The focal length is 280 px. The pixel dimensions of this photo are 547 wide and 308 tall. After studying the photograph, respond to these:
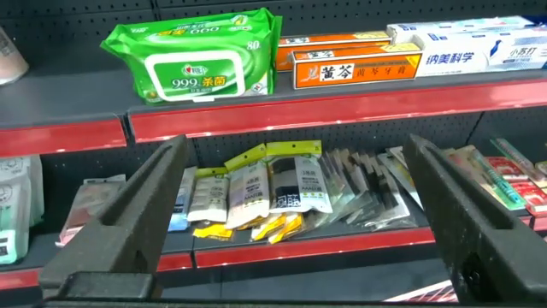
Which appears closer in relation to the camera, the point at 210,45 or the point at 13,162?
the point at 210,45

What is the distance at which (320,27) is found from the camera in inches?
24.23

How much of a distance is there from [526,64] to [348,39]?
0.291 metres

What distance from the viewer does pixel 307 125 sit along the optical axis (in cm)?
41.2

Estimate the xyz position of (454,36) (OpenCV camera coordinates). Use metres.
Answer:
(0.273, -0.175, 0.419)

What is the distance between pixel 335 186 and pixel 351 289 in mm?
452

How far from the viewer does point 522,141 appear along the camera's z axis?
0.956m

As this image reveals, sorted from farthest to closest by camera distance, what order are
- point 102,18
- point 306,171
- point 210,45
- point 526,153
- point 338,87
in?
point 526,153
point 306,171
point 102,18
point 338,87
point 210,45

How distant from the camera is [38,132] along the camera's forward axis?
39.8 centimetres

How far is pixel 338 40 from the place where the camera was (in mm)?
437

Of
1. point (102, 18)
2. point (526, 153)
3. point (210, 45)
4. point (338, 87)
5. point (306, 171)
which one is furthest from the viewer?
point (526, 153)

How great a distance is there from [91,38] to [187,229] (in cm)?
48.4

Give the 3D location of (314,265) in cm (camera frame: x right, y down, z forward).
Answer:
(15.3, 39.0, 99.2)

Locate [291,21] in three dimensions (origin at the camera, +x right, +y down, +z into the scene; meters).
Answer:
(0.044, -0.282, 0.606)

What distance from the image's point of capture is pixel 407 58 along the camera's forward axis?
1.338 feet

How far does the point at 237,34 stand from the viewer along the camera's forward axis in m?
0.335

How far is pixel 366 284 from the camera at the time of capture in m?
0.974

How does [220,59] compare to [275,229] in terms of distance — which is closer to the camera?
[220,59]

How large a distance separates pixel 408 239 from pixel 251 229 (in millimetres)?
391

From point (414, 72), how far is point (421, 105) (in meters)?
0.051

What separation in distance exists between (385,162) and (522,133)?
51.0 centimetres

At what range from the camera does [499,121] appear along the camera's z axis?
2.947 feet

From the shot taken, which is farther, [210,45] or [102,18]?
[102,18]
